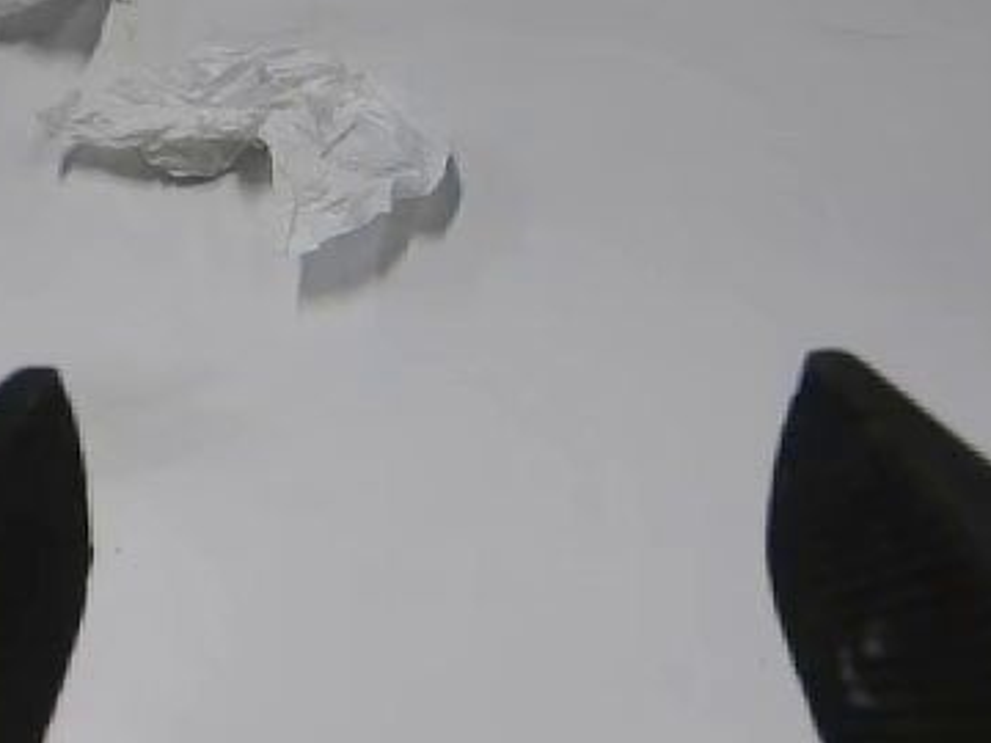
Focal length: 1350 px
How far would the fingers have to move in a straight line to touch the larger wad @ (268, 125) in centimeters? Tell me briefly. The larger wad @ (268, 125) lies roughly 28.2cm from the fingertips.
